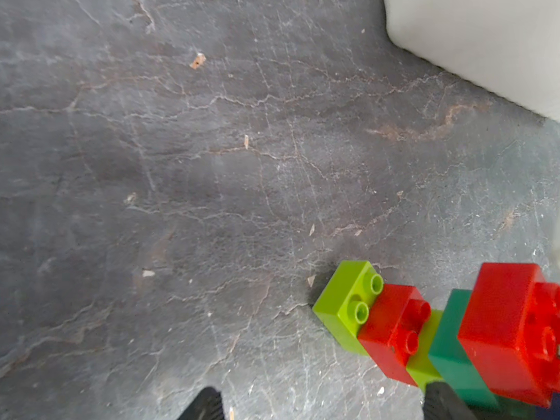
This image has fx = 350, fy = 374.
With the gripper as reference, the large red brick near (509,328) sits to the right.
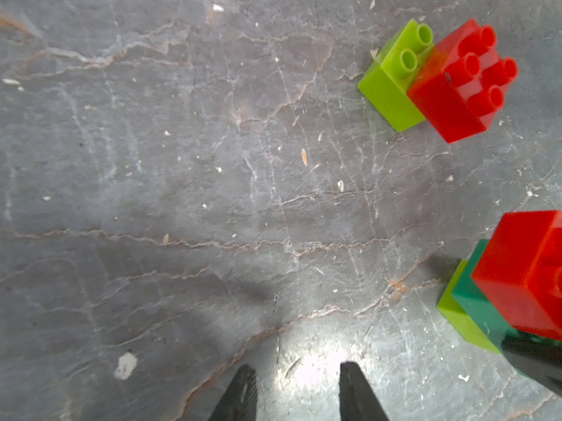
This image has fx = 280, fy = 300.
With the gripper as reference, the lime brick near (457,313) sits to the right.
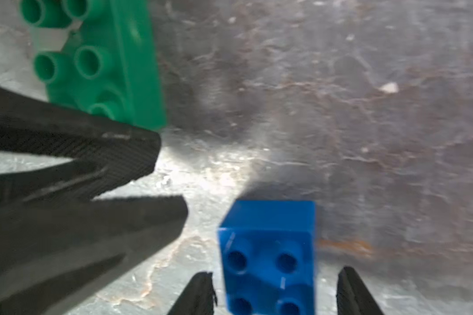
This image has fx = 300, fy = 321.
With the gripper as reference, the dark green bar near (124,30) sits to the left.
